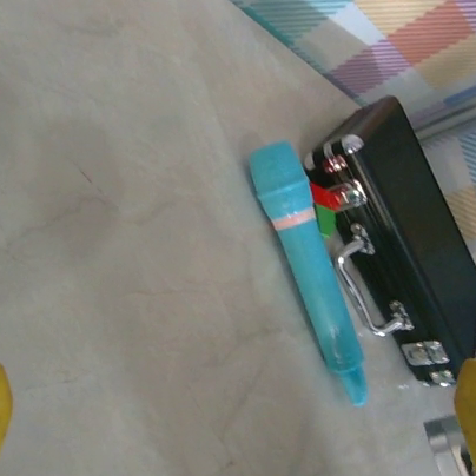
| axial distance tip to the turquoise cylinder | 259 millimetres. |
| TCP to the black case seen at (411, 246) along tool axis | 336 millimetres. |
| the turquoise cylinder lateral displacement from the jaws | Right 70 millimetres. |
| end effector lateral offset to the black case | Right 187 millimetres. |
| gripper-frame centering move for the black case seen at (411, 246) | Right 187 millimetres, then down 165 millimetres. |
